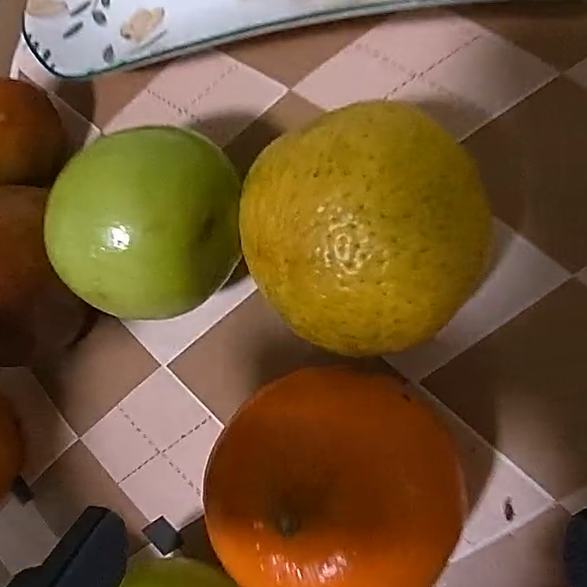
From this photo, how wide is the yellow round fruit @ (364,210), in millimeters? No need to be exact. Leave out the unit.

51

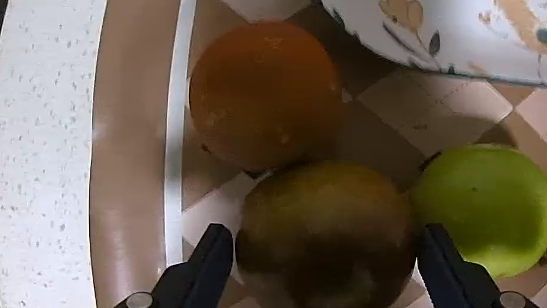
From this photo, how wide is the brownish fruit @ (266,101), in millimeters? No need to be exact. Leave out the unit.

52

